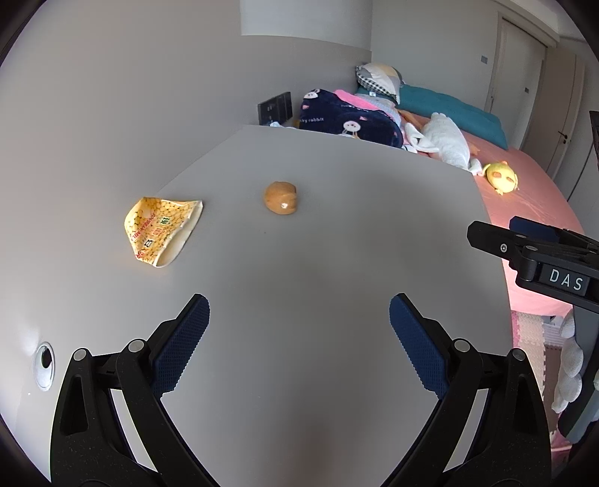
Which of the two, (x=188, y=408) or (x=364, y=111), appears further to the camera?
(x=364, y=111)

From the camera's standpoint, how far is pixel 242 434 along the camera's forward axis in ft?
0.378

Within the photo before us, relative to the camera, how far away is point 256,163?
34.7 centimetres

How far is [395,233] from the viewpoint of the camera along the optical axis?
0.245m

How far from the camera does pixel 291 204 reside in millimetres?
251

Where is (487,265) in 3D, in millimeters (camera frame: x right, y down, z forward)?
(224, 32, 210)

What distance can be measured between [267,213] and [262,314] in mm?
125

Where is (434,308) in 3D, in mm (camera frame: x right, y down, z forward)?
(123, 64, 181)

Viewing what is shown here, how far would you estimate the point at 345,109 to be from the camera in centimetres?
56.9

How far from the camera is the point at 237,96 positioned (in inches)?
15.92

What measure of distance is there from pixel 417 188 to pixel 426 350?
291 mm

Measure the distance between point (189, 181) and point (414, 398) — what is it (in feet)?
1.254

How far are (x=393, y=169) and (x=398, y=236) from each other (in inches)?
5.92

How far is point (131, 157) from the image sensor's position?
0.789ft

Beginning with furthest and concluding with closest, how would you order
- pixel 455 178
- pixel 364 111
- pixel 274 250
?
pixel 364 111
pixel 455 178
pixel 274 250

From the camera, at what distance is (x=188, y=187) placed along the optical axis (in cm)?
31.0

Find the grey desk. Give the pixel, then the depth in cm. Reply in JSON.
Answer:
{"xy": [337, 244], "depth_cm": 23.4}

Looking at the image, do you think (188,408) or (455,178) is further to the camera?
(455,178)

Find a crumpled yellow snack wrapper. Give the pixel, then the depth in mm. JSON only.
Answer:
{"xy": [161, 229], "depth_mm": 231}
